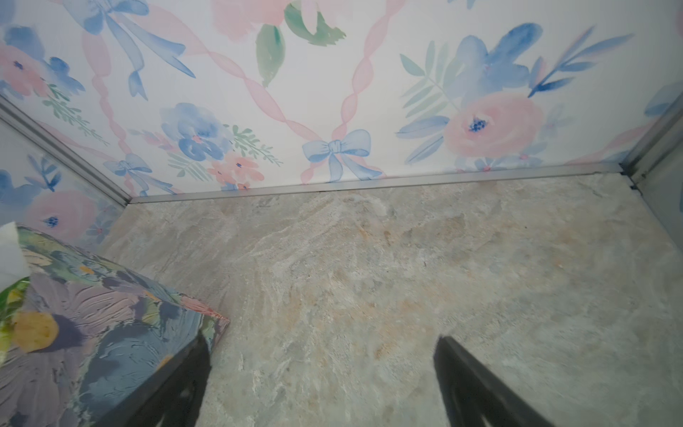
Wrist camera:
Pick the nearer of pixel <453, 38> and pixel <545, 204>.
pixel <453, 38>
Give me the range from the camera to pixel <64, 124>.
550 mm
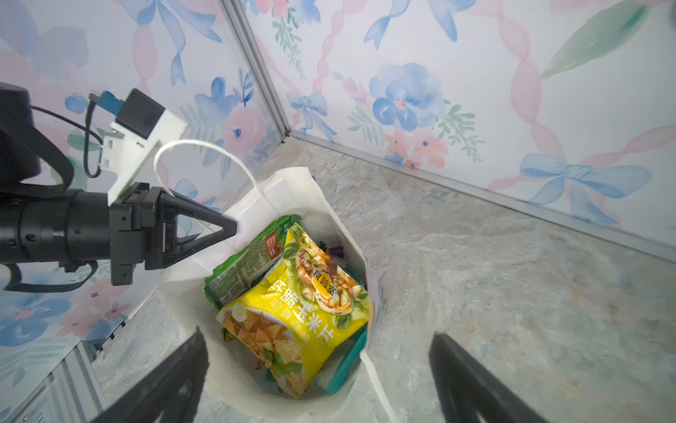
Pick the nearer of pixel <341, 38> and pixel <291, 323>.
pixel <291, 323>
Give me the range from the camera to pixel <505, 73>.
348 mm
